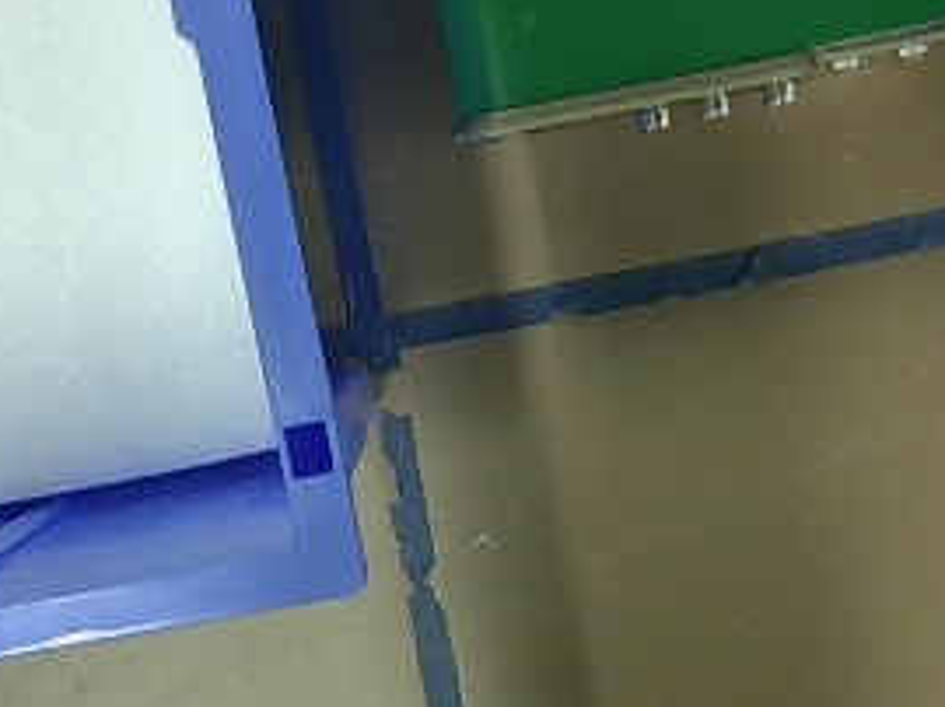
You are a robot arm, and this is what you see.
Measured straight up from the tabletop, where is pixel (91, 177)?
3.4 centimetres
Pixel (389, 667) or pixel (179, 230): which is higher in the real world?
pixel (179, 230)
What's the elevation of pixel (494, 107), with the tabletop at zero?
7.0 centimetres
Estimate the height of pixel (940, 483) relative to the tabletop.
0.0 centimetres
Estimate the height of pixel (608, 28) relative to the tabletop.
7.0 centimetres
